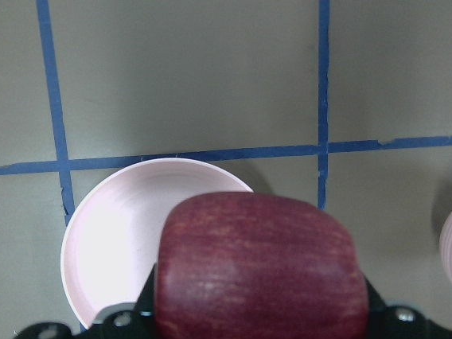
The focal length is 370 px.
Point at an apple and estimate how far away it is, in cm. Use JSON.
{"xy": [261, 296], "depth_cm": 10.6}
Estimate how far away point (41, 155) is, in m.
0.334
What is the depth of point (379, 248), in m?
0.382
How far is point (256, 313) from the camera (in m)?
0.105
